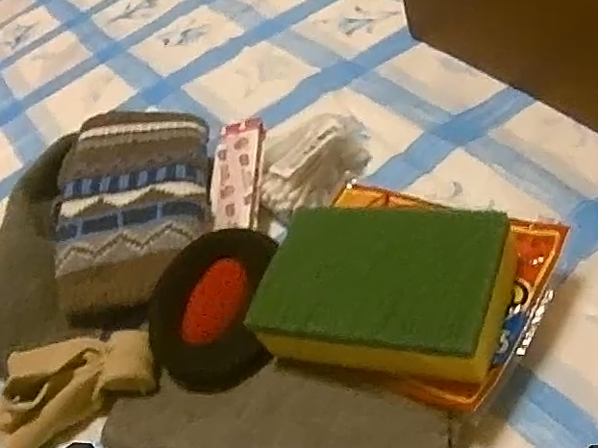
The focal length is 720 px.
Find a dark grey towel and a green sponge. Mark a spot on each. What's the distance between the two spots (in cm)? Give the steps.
Dark grey towel: at (301, 422), depth ≈ 32.5 cm
Green sponge: at (360, 287), depth ≈ 31.5 cm
Difference across the image ≈ 6.7 cm
Depth difference = 32.5 - 31.5 = 1.0 cm
Distance = √(difference across the image² + depth difference²) = √(6.7² + 1.0²) = 6.8 cm
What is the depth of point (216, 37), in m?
0.60
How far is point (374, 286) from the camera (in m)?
0.31
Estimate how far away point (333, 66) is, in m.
0.53
